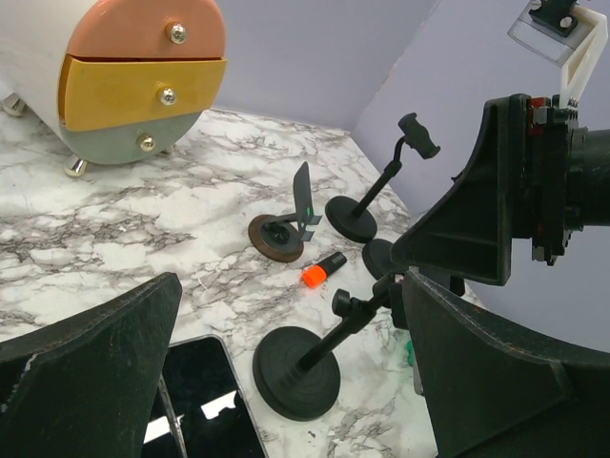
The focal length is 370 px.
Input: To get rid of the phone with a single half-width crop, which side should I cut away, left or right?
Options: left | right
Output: left
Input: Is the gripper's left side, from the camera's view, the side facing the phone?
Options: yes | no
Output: yes
